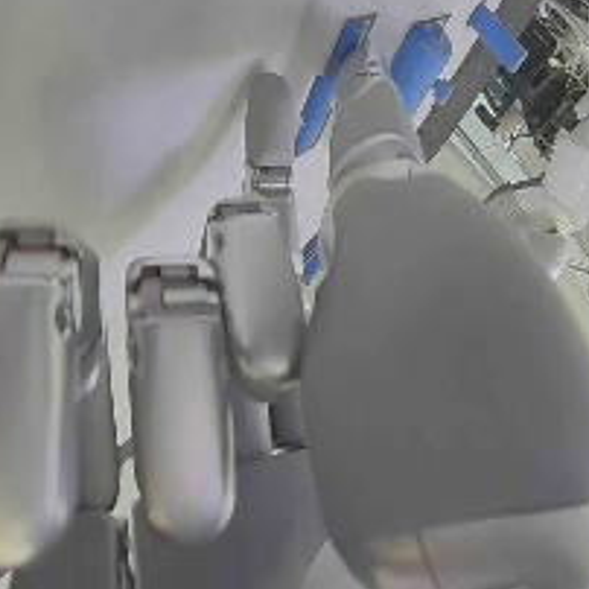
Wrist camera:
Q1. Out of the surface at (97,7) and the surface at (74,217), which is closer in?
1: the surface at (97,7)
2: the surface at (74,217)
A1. 1

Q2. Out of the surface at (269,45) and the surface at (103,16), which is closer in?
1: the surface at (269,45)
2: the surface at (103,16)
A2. 2

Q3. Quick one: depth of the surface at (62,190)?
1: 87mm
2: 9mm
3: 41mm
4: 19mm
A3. 1

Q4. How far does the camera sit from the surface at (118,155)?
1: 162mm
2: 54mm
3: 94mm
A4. 3

